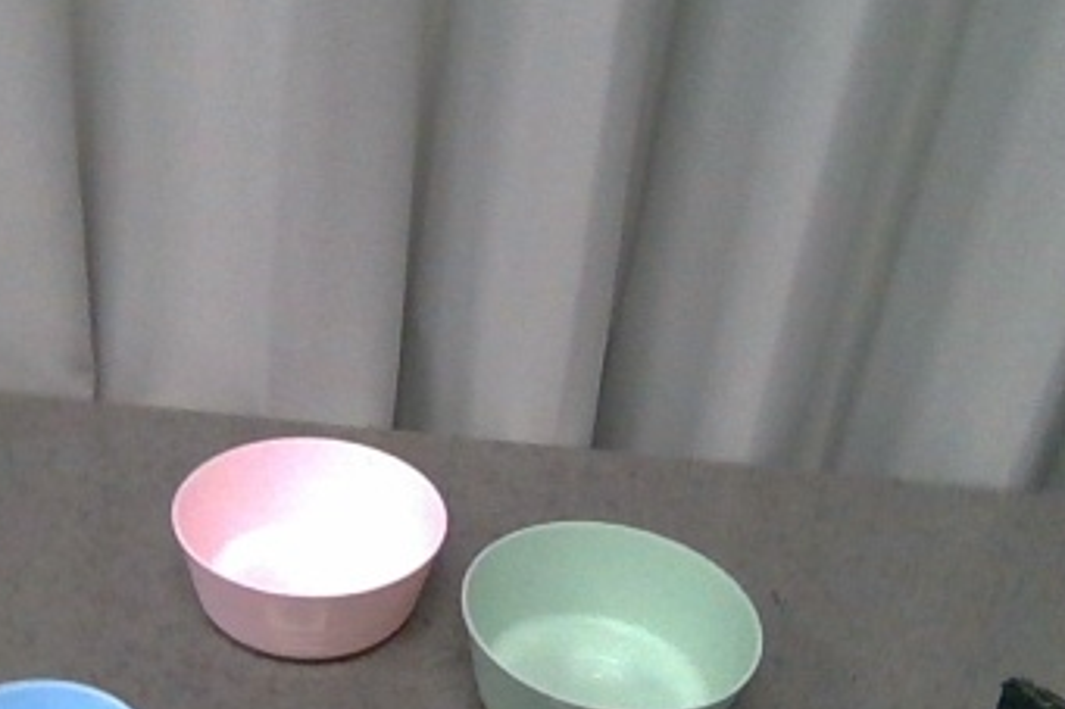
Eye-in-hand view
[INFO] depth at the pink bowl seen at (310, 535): 60.0 centimeters
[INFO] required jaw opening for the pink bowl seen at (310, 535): 11.4 centimeters
